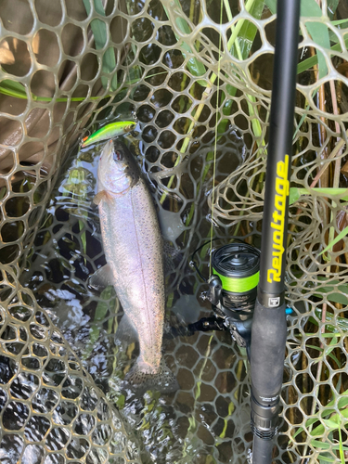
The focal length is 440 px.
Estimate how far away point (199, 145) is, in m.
0.56
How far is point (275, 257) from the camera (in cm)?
39.4
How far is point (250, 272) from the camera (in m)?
0.52
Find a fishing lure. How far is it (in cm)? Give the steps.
Position in the image: (109, 132)
Opposite edges: (81, 144), (135, 122)
Size in the image = √((135 − 81)² + (144 − 122)²) = 58 px
Real size ≈ 6.5 cm
Distance = focal length × real size ÷ size in the image = 440 × 6.5 ÷ 58 = 49.3 cm
